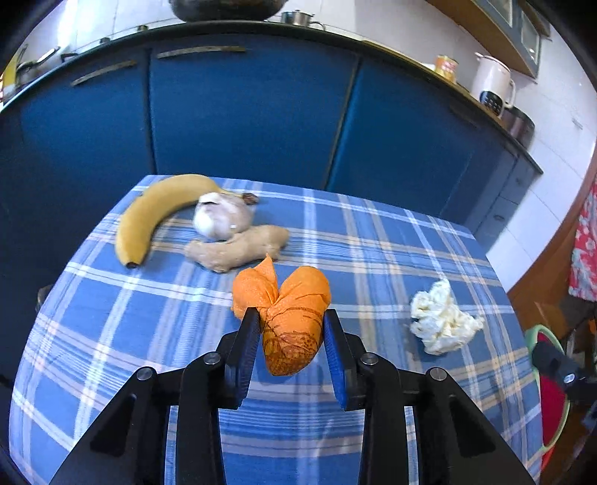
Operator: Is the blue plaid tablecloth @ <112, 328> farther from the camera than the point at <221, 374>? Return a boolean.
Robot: True
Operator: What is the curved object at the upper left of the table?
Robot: It is a banana.
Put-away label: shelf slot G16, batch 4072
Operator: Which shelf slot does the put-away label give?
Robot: Slot G16
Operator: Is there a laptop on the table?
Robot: No, there is no laptop on the table.
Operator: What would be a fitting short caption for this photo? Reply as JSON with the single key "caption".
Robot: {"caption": "A gripper reaching over a kitchen table set with a few scattered items"}
